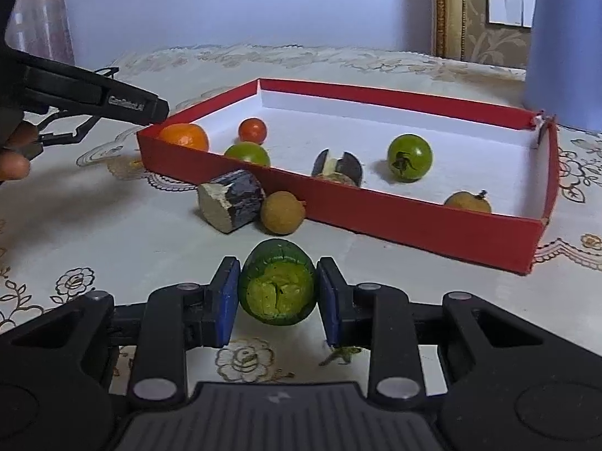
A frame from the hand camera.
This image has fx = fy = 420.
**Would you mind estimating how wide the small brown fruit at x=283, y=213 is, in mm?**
About 26 millimetres.

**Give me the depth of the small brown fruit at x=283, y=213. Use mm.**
I'd estimate 250 millimetres.

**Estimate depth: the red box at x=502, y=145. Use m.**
I'd estimate 0.344 metres.

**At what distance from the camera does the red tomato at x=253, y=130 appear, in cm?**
The depth is 37.3 centimetres.

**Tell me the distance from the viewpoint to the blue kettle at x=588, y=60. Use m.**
Estimated at 0.351 metres.

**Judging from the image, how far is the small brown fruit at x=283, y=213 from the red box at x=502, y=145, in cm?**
approx 23.0 centimetres

